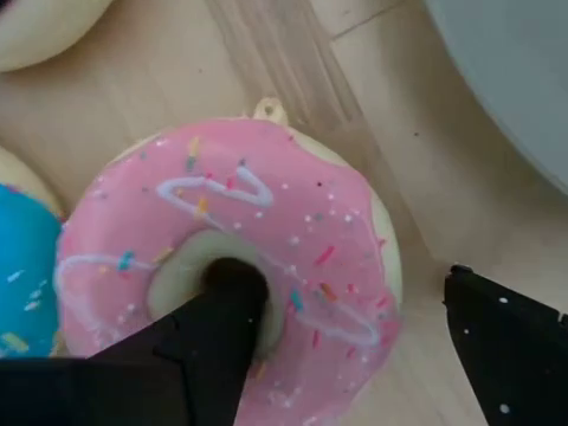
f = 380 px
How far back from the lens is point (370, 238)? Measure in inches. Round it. Roughly 3 inches.
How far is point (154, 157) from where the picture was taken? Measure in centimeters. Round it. The camera is 9 centimeters from point (154, 157).
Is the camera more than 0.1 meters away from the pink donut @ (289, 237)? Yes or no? No.
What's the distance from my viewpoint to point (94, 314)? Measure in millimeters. Estimated at 94 millimeters.
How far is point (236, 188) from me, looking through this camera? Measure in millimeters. About 84 millimeters.
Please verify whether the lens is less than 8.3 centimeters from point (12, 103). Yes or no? No.
